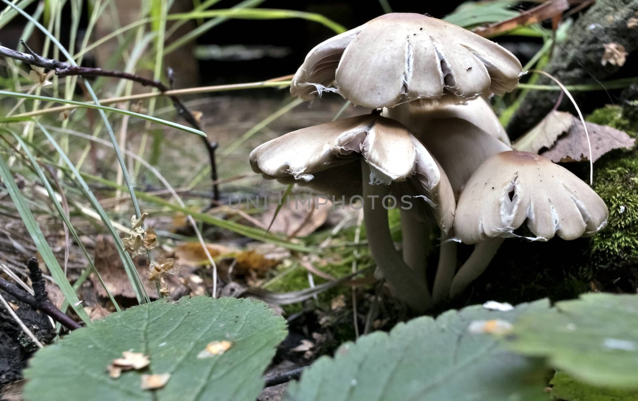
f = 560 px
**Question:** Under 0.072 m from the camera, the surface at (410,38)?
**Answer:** no

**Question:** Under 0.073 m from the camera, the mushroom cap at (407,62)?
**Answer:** no

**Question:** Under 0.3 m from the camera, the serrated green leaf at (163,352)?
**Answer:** yes

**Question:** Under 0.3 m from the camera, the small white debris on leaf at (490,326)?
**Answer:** yes

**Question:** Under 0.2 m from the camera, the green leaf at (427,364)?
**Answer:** yes

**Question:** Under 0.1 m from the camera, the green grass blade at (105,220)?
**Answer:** no

